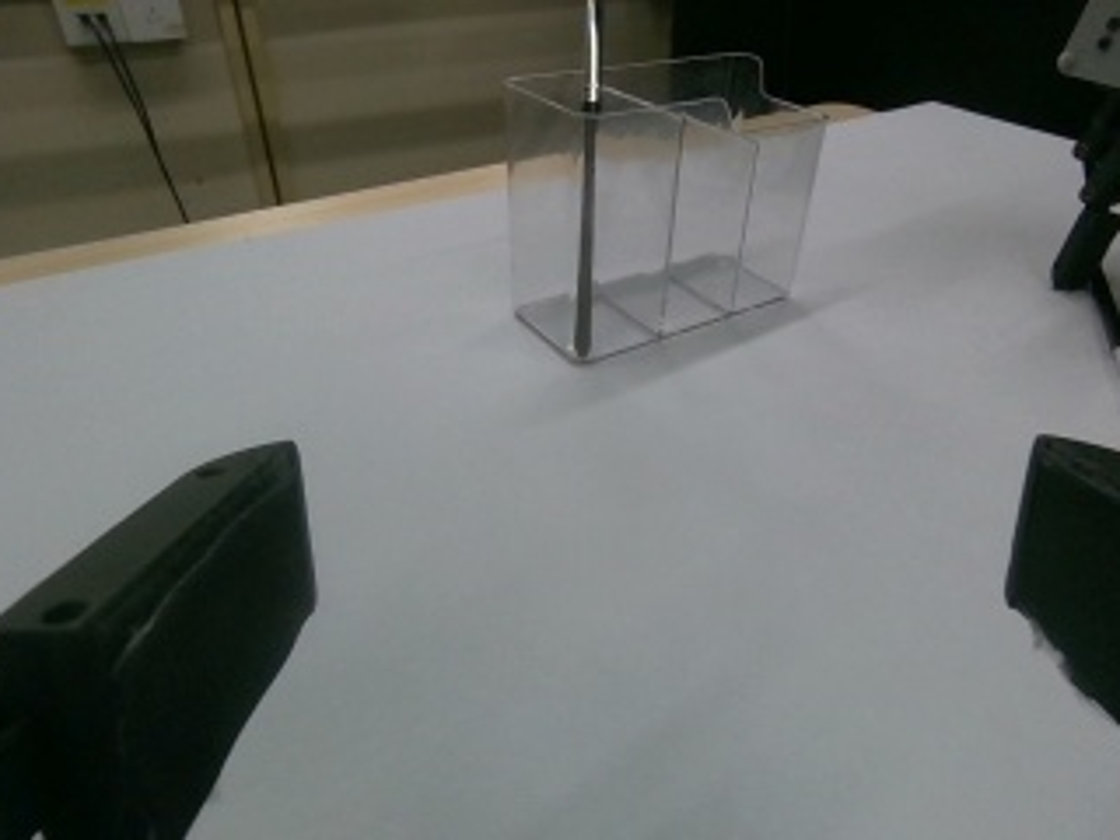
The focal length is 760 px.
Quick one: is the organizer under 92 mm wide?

No.

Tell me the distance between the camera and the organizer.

287 mm.

